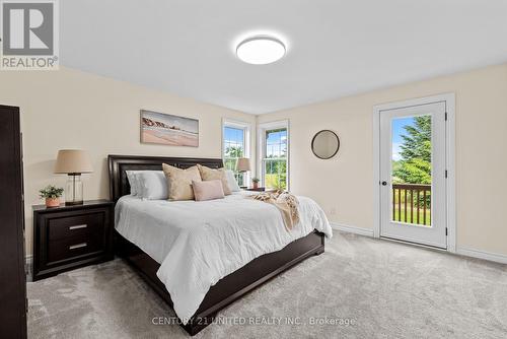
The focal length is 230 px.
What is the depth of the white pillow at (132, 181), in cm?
309.4
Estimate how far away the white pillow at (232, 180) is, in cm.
383.4
